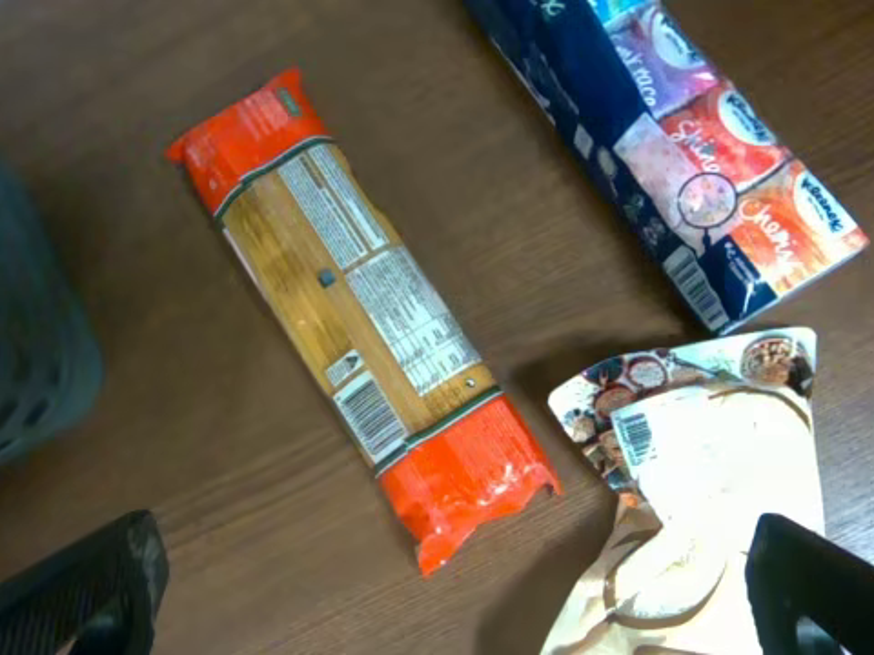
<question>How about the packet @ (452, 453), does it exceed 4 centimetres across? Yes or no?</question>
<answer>Yes</answer>
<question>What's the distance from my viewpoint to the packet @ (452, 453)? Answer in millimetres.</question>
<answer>About 305 millimetres</answer>
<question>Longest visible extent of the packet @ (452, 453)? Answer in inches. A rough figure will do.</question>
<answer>About 11 inches</answer>
